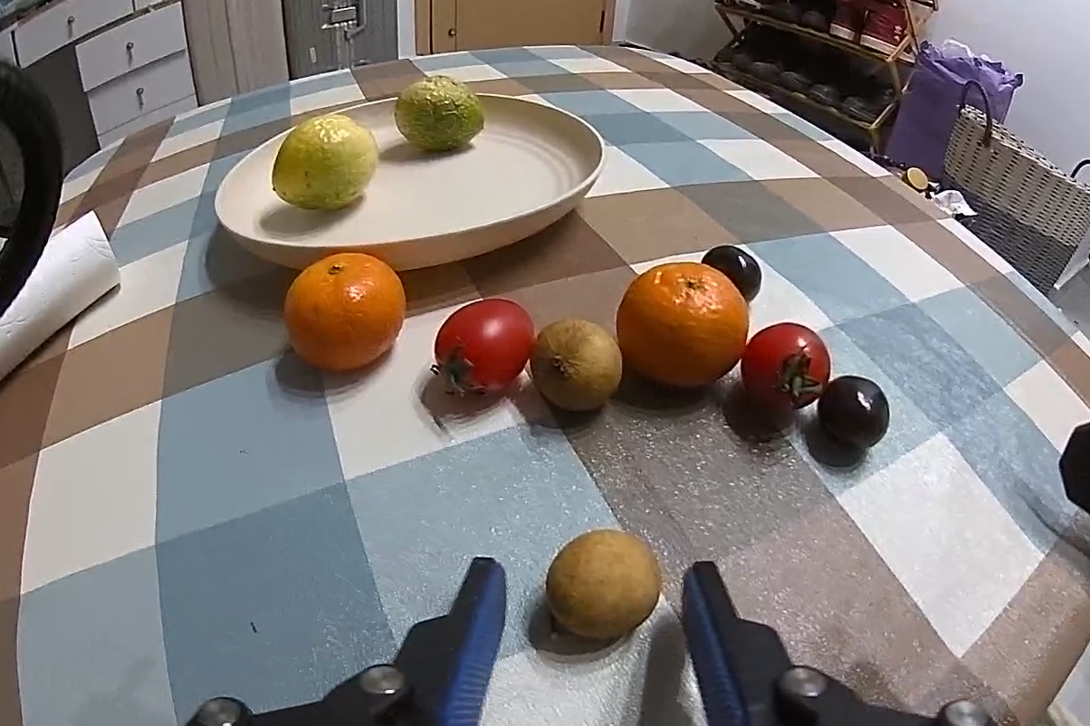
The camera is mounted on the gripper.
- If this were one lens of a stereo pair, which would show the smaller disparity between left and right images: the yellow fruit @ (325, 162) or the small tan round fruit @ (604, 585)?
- The yellow fruit
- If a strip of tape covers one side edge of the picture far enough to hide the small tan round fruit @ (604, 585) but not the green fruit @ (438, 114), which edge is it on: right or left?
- Right
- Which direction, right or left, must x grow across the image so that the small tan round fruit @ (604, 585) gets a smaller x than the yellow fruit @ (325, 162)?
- Left
